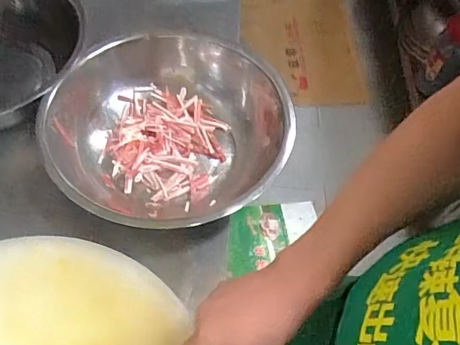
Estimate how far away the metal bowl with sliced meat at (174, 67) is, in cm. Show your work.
Endpoints: (35, 130), (296, 130)
True size ~ 42.0 cm
Size in pixels = 296 - 35 = 261 px
Focal length ~ 460 px
Depth = focal length * true size / size in pixels = 460 * 42.0 / 261 = 74.0 cm
